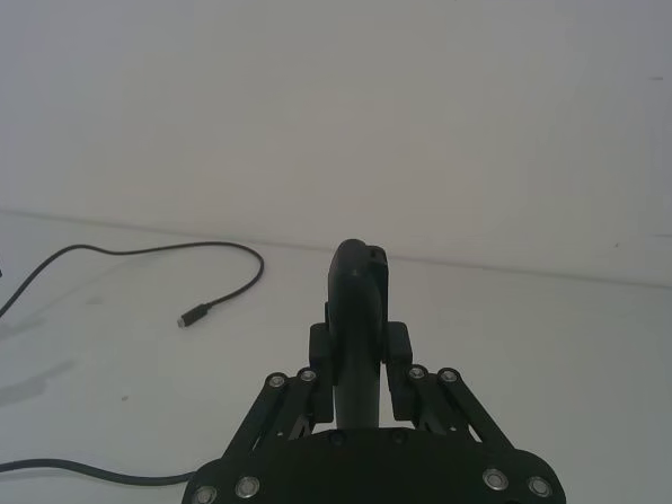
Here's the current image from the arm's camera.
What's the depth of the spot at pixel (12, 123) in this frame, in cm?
67.4 centimeters.
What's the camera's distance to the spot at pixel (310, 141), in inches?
23.8 inches.
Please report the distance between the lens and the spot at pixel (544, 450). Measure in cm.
38.9 centimeters.
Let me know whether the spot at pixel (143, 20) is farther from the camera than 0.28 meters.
Yep.
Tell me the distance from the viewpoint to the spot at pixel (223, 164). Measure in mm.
648 millimeters.
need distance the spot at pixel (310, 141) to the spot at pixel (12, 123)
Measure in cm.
46.6 centimeters.
